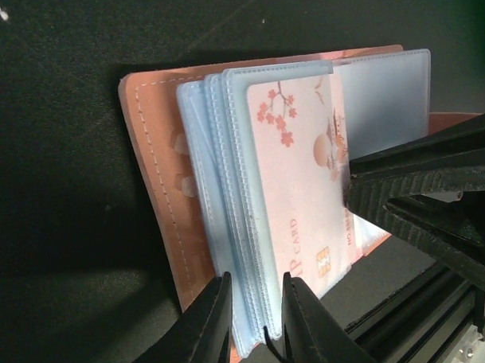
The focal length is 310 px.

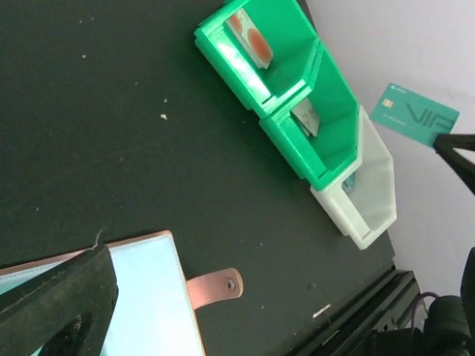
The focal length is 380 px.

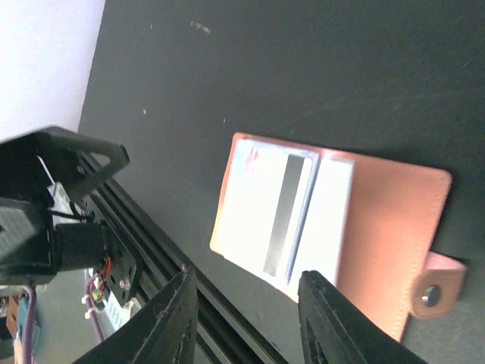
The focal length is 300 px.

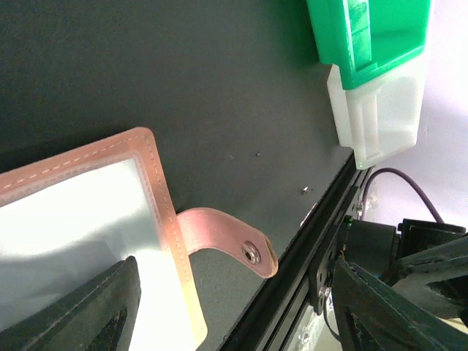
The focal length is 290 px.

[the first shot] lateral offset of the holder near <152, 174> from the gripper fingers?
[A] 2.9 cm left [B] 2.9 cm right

A

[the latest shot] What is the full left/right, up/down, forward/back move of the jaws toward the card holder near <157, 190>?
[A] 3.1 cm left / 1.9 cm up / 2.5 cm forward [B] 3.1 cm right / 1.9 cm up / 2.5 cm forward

A

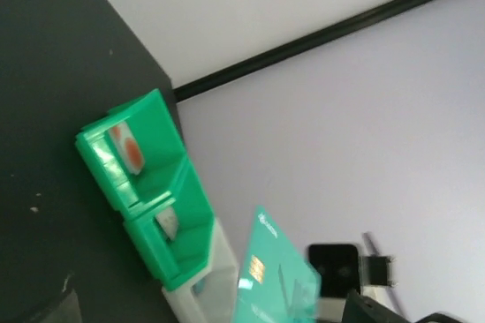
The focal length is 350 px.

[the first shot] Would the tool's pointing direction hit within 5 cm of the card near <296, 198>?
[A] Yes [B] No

A

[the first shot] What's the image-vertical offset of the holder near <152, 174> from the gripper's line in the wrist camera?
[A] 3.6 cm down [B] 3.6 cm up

B

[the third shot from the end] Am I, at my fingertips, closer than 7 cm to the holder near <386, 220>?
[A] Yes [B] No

B

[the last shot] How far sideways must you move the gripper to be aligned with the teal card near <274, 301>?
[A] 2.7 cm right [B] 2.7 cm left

A

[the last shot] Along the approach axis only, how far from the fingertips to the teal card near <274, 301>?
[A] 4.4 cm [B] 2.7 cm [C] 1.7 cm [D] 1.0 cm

A

